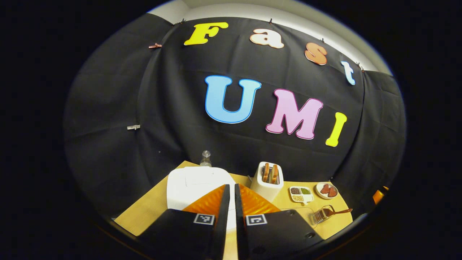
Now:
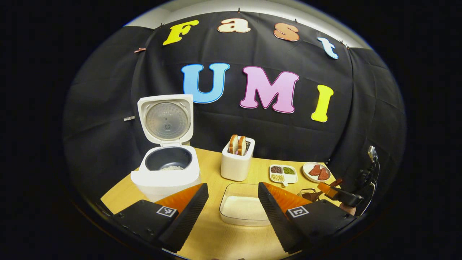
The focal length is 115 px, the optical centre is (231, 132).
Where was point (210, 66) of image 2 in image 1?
[240, 82]
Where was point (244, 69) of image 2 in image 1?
[276, 91]
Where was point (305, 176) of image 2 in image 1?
[319, 195]
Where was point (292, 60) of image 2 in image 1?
[318, 86]
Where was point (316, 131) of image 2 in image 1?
[326, 155]
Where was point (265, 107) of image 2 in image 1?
[289, 132]
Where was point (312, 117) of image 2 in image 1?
[326, 143]
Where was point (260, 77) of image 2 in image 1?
[289, 101]
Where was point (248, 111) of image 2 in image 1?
[272, 135]
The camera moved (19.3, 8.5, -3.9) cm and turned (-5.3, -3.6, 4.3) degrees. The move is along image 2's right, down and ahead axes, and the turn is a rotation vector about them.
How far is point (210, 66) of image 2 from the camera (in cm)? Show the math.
Same point in image 1: (240, 82)
Lens distortion: too large to triangulate
Estimated depth ≈ 62.1 cm
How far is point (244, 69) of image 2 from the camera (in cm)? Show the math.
Same point in image 1: (276, 91)
Lens distortion: too large to triangulate
Estimated depth ≈ 59.7 cm
